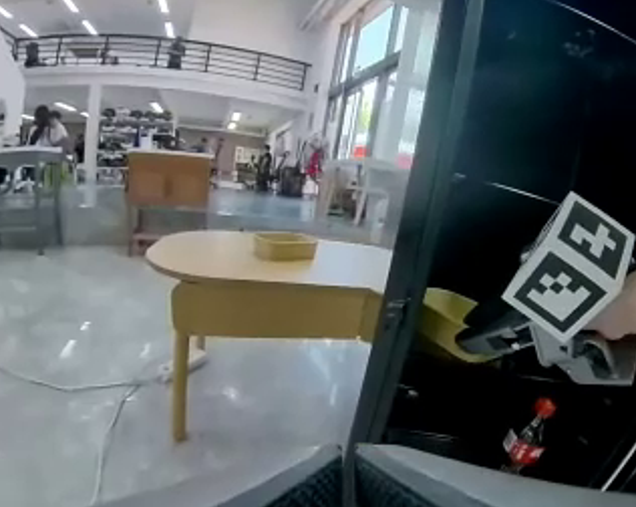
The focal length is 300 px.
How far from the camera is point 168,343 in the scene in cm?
107.8

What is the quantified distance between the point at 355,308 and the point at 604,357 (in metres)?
0.459

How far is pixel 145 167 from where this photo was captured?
1954 millimetres

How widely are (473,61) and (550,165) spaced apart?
0.365 metres

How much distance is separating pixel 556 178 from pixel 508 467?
0.493 metres

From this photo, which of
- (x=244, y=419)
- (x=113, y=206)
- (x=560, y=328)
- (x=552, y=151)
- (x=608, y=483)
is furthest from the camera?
(x=113, y=206)

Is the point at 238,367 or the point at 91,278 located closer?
the point at 238,367

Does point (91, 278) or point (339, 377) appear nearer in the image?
point (339, 377)

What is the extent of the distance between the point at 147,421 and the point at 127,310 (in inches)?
28.83

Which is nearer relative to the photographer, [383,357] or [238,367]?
[383,357]

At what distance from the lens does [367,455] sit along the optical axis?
0.085 metres

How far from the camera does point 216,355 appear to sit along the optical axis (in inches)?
41.43

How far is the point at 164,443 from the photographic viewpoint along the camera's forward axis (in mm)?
636

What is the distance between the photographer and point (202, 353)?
3.355 feet

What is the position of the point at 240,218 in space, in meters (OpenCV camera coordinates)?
(-0.664, -0.308, 2.616)

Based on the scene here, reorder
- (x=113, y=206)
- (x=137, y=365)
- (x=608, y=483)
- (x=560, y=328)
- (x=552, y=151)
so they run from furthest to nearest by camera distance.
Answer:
(x=113, y=206) > (x=137, y=365) > (x=552, y=151) > (x=608, y=483) > (x=560, y=328)

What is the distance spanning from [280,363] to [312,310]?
0.550 m

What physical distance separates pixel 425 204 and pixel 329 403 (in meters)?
0.818

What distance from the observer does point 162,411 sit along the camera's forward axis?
74.2 cm

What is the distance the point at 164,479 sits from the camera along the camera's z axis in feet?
1.760

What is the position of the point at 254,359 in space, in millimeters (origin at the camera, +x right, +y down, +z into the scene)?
(-238, 381, 1062)

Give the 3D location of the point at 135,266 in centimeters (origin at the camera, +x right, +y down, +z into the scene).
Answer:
(-118.9, 5.9, 186.7)

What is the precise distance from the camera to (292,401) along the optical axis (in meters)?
0.862
